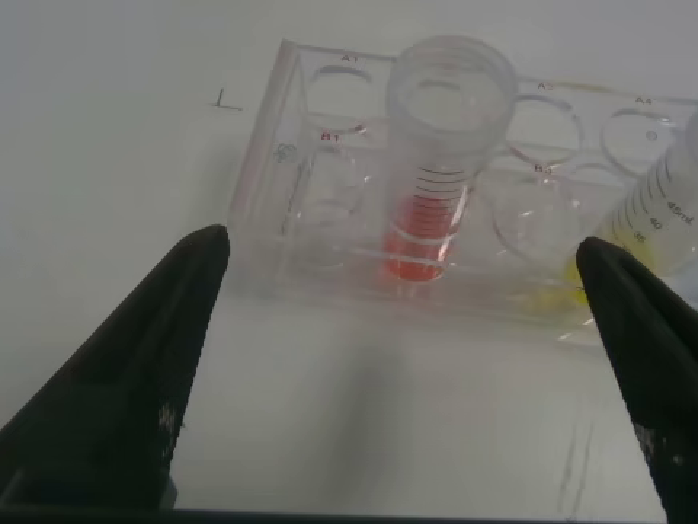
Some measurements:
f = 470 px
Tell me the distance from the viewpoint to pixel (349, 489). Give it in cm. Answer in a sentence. Pixel (349, 489) is at a depth of 18.5 cm.
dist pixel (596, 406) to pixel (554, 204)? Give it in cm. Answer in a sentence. As the crow flies, pixel (596, 406) to pixel (554, 204) is 9.4 cm.
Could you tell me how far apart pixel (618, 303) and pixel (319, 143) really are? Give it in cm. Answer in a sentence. The straight-line distance between pixel (618, 303) and pixel (319, 143) is 18.1 cm.
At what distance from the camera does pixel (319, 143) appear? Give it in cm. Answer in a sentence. Pixel (319, 143) has a depth from the camera of 24.9 cm.
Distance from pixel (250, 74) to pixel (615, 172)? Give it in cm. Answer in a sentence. Taking depth into account, pixel (615, 172) and pixel (250, 74) are 20.4 cm apart.
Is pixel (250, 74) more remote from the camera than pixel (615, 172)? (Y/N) Y.
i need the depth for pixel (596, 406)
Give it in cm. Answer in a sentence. The scene depth at pixel (596, 406) is 19.5 cm.
